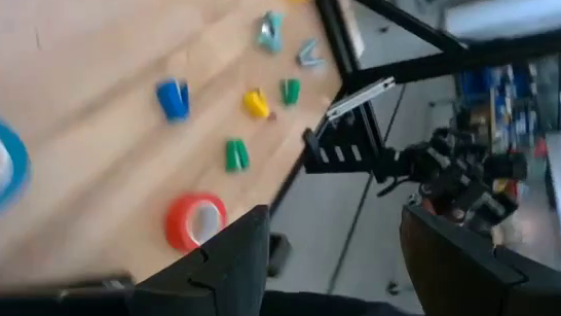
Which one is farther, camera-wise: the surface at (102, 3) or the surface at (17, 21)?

the surface at (102, 3)

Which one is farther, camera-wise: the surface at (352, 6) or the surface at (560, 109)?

the surface at (560, 109)

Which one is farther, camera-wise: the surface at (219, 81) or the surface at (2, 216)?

the surface at (219, 81)

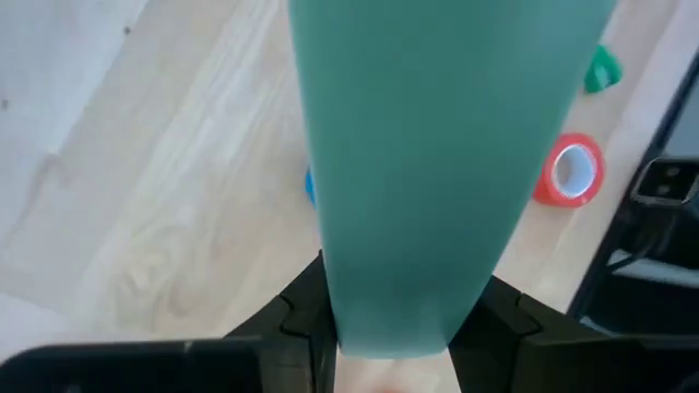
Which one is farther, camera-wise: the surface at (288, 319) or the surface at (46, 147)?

the surface at (46, 147)

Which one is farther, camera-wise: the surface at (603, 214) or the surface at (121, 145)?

the surface at (603, 214)

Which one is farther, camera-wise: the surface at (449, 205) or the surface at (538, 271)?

the surface at (538, 271)

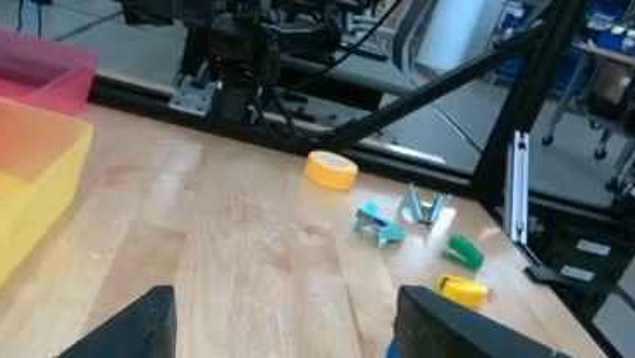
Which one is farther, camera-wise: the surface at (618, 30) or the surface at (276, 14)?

the surface at (618, 30)

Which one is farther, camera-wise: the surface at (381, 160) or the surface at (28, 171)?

the surface at (381, 160)

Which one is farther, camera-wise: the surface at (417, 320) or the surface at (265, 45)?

the surface at (265, 45)

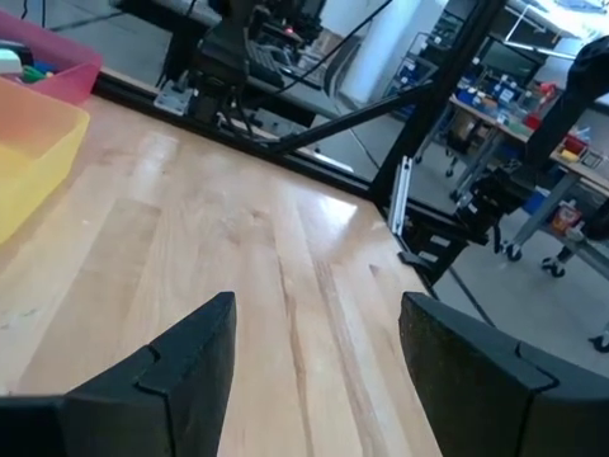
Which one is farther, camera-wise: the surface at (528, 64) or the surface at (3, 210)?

the surface at (528, 64)

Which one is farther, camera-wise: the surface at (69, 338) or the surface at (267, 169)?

the surface at (267, 169)

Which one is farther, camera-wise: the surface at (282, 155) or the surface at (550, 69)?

the surface at (550, 69)

